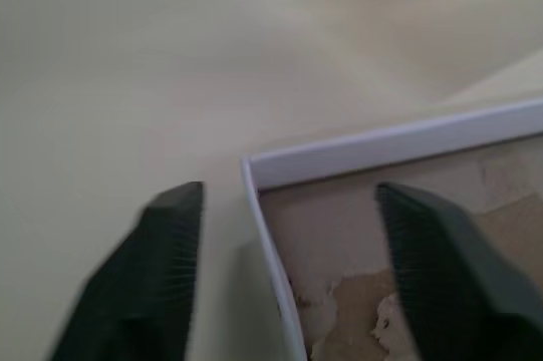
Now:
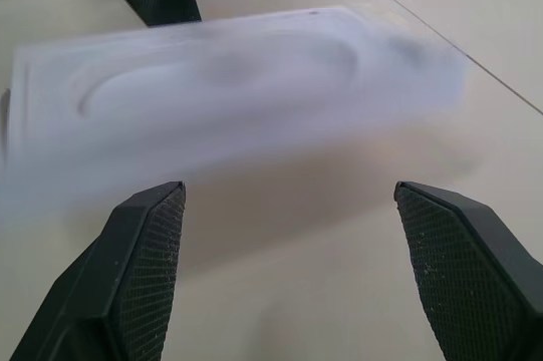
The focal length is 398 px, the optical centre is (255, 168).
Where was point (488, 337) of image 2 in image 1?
on the gripper
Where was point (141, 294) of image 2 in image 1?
on the gripper
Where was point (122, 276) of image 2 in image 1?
on the gripper
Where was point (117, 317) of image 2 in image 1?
on the gripper
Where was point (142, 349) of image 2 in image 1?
on the gripper
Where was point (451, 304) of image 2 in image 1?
on the gripper
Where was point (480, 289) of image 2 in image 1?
on the gripper
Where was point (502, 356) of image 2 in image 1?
on the gripper
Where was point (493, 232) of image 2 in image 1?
on the gripper
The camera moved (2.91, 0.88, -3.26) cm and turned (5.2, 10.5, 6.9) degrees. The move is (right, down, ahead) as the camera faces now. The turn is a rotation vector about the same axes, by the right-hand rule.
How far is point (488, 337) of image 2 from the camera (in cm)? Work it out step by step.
Match in image 1: it moves with the camera, so can't triangulate
Depth ≈ 6.3 cm
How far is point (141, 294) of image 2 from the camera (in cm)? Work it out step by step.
Match in image 1: it moves with the camera, so can't triangulate
Depth ≈ 6.7 cm
